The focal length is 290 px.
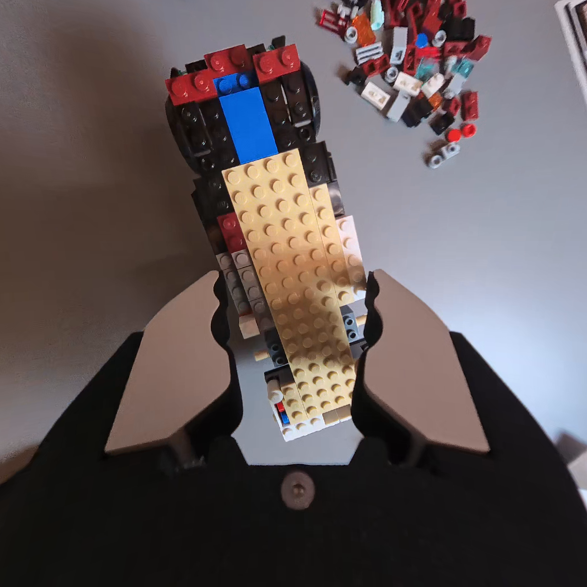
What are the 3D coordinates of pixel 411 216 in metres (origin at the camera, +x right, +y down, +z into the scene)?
(0.080, -0.052, 0.192)

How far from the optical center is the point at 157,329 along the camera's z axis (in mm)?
92

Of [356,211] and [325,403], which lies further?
[356,211]

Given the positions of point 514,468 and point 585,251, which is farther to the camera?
point 585,251

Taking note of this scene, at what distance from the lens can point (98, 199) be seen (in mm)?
189

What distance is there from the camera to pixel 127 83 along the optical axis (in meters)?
0.18

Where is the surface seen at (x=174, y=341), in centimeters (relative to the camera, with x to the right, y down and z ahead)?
(-3.6, 1.5, 8.7)

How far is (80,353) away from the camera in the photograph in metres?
0.20

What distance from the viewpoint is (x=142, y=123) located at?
7.16 inches

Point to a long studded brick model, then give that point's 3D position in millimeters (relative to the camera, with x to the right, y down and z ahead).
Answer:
[289, 263], at (-2, -14, 128)

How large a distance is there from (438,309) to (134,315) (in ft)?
0.70

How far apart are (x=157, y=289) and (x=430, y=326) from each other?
0.572 ft

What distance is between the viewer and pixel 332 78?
178mm

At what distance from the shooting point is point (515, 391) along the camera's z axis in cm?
21.1

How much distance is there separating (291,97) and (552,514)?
0.13 meters

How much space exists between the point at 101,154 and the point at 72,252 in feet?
0.22

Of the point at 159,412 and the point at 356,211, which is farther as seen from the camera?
the point at 356,211

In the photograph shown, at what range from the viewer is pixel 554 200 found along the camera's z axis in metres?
0.19
